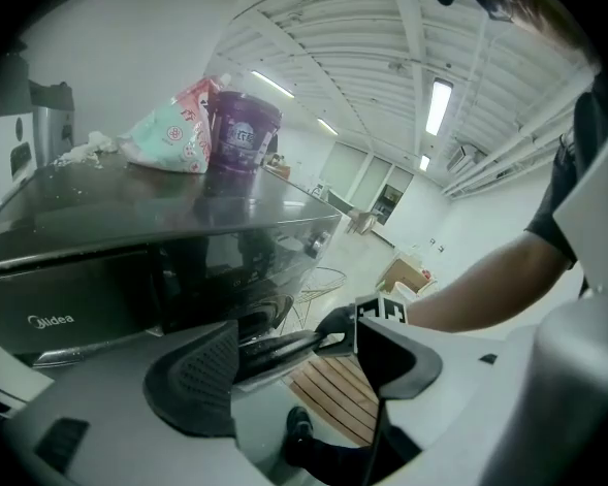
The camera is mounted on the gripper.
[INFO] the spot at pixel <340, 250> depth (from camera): 302.5 cm
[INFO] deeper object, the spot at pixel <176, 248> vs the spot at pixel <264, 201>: the spot at pixel <264, 201>
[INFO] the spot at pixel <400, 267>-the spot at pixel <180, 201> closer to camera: the spot at pixel <180, 201>
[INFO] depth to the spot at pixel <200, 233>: 11.3 cm
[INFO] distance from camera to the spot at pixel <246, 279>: 19.1 cm
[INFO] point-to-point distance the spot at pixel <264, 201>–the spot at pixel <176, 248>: 15.3 cm
